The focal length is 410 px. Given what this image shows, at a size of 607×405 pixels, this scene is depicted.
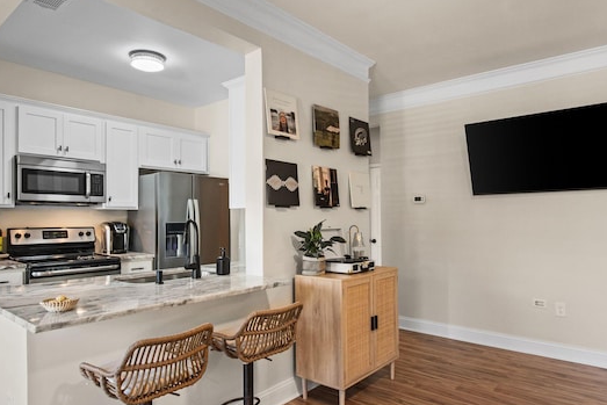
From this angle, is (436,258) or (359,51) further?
(436,258)

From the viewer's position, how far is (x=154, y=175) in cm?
442

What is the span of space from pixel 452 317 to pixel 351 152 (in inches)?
87.0

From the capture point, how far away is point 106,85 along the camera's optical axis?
4.49 metres

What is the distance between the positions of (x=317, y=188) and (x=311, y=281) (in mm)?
792

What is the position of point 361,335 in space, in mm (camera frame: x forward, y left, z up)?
(2928, -417, -965)

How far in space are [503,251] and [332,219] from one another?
192cm

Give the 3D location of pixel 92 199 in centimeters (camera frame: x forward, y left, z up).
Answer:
(411, 218, 3)

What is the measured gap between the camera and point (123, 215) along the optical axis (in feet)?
15.6

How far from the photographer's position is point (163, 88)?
4.65m

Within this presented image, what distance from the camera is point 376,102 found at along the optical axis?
5.04 meters

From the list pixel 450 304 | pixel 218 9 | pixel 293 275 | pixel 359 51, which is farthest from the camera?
pixel 450 304

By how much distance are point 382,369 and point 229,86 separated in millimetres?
2781

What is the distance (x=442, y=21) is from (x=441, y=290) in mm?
2788

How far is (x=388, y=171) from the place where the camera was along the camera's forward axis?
5.02 metres

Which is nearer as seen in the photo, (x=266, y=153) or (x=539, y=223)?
(x=266, y=153)

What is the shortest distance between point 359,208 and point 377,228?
2009 millimetres

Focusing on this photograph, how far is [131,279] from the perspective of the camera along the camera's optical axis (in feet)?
8.37

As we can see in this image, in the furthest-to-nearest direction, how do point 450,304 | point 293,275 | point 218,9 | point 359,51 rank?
point 450,304
point 359,51
point 293,275
point 218,9

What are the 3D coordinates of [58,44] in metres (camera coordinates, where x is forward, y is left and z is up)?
(3.42, 2.09, 1.34)

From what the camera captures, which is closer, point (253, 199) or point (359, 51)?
point (253, 199)

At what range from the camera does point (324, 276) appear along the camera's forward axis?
2943 millimetres

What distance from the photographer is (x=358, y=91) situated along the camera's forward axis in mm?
3901
